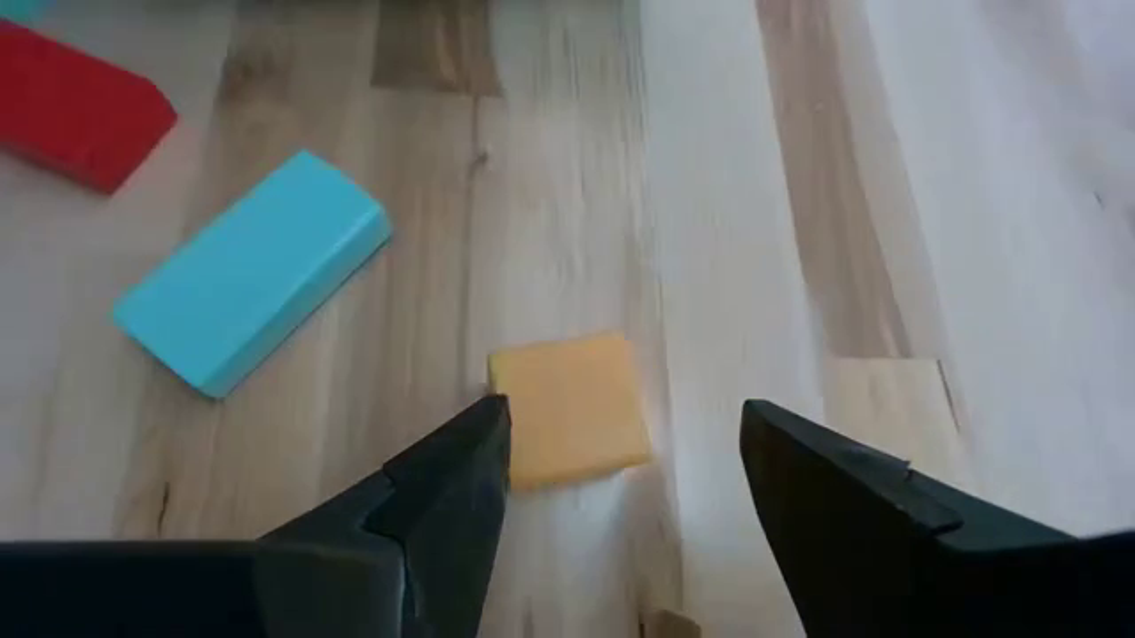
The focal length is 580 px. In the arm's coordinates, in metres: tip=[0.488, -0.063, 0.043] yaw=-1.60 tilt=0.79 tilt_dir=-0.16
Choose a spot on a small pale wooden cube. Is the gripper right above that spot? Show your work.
Small pale wooden cube: at (564, 380)
Going straight down, the gripper lands at: (620, 433)
Gap right in the picture ≈ -0.011 m
Gap up in the picture ≈ 0.011 m
Picture right, in the arm's axes = (cos(yaw), sin(yaw)) = (cos(-1.60), sin(-1.60)) = (-0.029, -1.000)
Picture up, in the arm's axes = (-sin(yaw), cos(yaw)) = (1.000, -0.029)
Move = gap right * picture right + gap up * picture up = -0.011 * (-0.029, -1.000) + 0.011 * (1.000, -0.029) = (0.011, 0.011) m
Target = tip + move = (0.488, -0.063) + (0.011, 0.011) = (0.499, -0.052) m
Length of the move = sqrt(0.011^2 + 0.011^2) = 0.016 m
Lined up (within 0.02 m)? 0.016 < 0.02, so yes
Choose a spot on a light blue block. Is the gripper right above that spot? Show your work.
Light blue block: at (222, 302)
Going straight down, the gripper lands at: (620, 433)
Gap right in the picture ≈ -0.090 m
Gap up in the picture ≈ 0.029 m
Picture right, in the arm's axes = (cos(yaw), sin(yaw)) = (cos(-1.60), sin(-1.60)) = (-0.029, -1.000)
Picture up, in the arm's axes = (-sin(yaw), cos(yaw)) = (1.000, -0.029)
Move = gap right * picture right + gap up * picture up = -0.090 * (-0.029, -1.000) + 0.029 * (1.000, -0.029) = (0.032, 0.089) m
Target = tip + move = (0.488, -0.063) + (0.032, 0.089) = (0.520, 0.026) m
Length of the move = sqrt(0.032^2 + 0.089^2) = 0.095 m
Lined up (within 0.02 m)? 0.095 >= 0.02, so no
